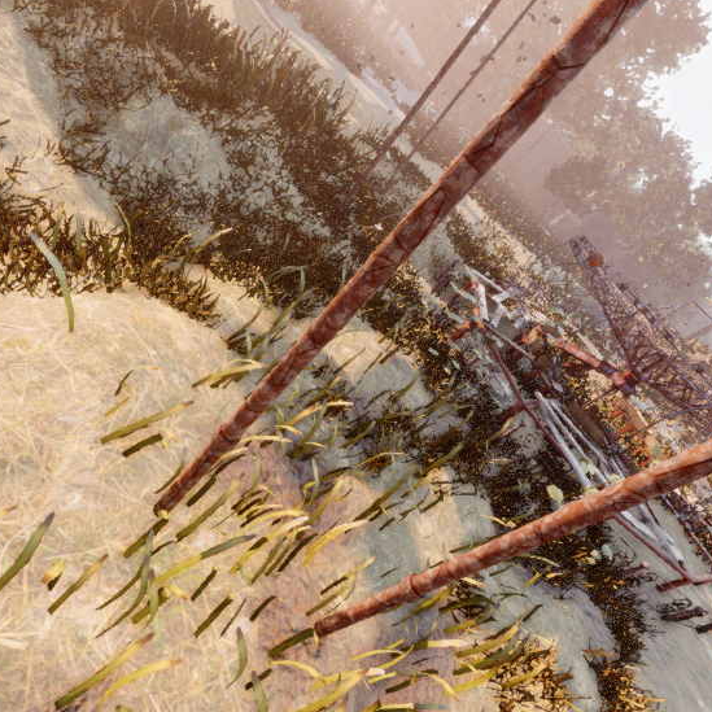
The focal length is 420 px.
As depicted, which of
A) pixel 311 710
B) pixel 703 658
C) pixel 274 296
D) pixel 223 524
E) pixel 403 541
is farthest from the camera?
pixel 703 658

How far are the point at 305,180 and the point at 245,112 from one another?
2212mm

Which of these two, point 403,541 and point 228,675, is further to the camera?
point 403,541

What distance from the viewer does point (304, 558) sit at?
505 centimetres

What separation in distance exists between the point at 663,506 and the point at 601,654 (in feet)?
31.7

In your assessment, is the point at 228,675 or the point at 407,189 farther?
the point at 407,189

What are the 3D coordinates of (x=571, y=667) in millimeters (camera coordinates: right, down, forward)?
(3269, 4731, 6272)

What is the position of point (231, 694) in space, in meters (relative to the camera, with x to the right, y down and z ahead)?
(-1.02, 2.78, 3.38)

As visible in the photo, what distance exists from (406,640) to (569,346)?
50.8 ft

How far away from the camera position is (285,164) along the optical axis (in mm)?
10710

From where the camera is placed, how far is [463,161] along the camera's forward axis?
195 centimetres

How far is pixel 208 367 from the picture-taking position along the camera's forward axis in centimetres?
577

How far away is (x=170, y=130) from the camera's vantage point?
26.9 feet

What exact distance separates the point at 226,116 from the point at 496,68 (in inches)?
3241

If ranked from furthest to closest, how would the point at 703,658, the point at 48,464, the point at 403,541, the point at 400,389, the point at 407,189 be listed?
the point at 407,189
the point at 703,658
the point at 400,389
the point at 403,541
the point at 48,464

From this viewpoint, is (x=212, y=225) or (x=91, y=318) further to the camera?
(x=212, y=225)

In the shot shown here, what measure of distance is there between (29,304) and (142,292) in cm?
127

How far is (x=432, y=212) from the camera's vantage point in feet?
6.83

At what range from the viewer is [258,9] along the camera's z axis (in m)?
19.8

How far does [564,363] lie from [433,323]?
7.74 metres

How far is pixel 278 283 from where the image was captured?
9081mm

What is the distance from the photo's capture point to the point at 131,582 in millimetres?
3129

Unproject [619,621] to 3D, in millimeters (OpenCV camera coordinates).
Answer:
(5316, 5373, 8348)
